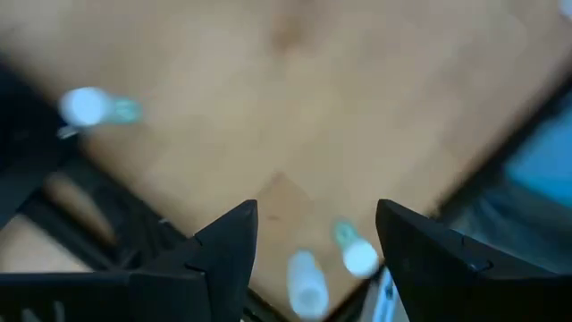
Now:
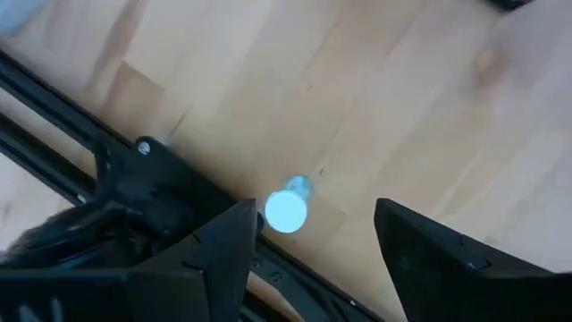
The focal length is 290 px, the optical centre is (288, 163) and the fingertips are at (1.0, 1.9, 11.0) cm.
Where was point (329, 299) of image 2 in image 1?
[140, 213]
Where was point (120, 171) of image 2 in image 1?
out of view
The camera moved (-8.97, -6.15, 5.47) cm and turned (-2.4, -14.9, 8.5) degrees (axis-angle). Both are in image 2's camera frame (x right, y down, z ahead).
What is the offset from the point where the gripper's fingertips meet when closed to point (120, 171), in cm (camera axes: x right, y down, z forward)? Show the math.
In image 1: out of view, so can't triangulate
Estimated depth ≈ 24.0 cm
Right of the camera ≈ -14.1 cm
Down from the camera ≈ 0.6 cm
Offset = (right, down, depth) − fingertips = (-14.1, 0.6, 24.0) − (1.0, 1.9, 11.0) = (-15.1, -1.3, 13.0) cm
Between the fingers? no
